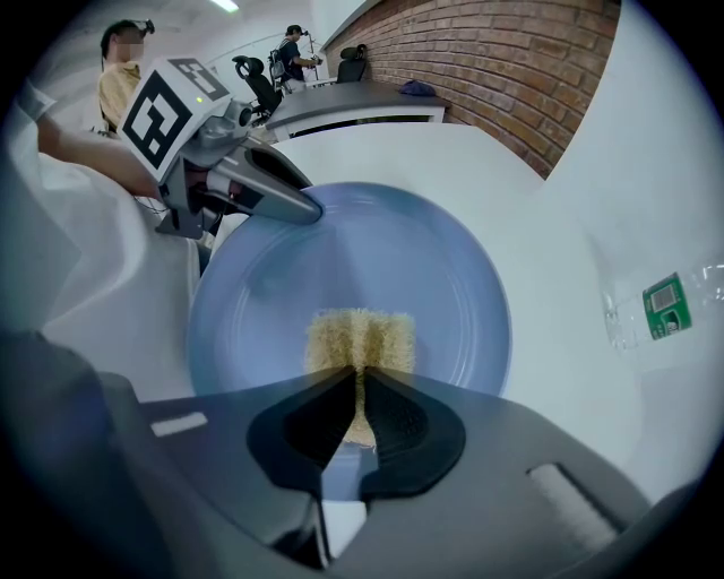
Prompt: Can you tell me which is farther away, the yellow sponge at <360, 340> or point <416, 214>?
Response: point <416, 214>

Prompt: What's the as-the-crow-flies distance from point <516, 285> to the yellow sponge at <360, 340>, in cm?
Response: 17.0cm

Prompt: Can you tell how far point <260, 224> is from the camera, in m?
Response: 0.160m

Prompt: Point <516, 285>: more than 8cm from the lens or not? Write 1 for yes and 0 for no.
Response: 1

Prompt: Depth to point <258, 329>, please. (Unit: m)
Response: 0.144m

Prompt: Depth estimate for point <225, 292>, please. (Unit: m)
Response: 0.146m

